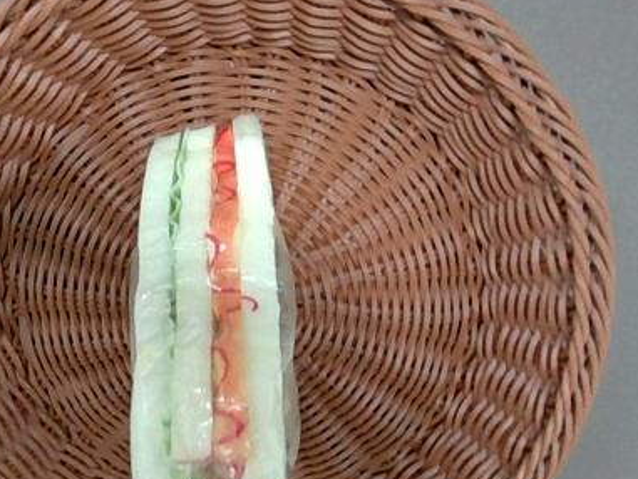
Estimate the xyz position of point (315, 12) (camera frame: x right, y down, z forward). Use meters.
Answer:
(-0.002, -0.086, 0.259)

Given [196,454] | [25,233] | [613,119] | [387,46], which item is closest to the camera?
[196,454]

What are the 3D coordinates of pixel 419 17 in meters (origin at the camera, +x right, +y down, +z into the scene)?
(0.035, -0.078, 0.246)

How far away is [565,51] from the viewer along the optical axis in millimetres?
304

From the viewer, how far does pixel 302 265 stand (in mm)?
289

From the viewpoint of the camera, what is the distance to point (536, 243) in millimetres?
270

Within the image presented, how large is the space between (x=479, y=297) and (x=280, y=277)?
119mm

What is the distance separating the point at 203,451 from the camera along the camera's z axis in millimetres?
183

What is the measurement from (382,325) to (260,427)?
0.12 m

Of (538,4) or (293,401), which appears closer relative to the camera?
(293,401)

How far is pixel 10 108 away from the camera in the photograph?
0.26 meters

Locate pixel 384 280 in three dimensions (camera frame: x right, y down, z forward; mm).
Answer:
(28, 19, 291)

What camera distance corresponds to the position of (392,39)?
260 mm

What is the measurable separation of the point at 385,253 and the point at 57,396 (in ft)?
0.55

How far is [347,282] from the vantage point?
0.29 metres

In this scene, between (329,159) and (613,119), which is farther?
(613,119)

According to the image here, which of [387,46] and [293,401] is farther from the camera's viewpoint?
[387,46]

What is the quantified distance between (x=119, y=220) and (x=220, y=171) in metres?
0.07

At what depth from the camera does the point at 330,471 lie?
0.31 m

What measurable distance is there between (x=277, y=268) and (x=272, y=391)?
44 mm

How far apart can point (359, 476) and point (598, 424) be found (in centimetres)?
12.2

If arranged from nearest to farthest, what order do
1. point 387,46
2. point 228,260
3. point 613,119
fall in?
1. point 228,260
2. point 387,46
3. point 613,119

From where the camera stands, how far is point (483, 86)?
0.25 metres
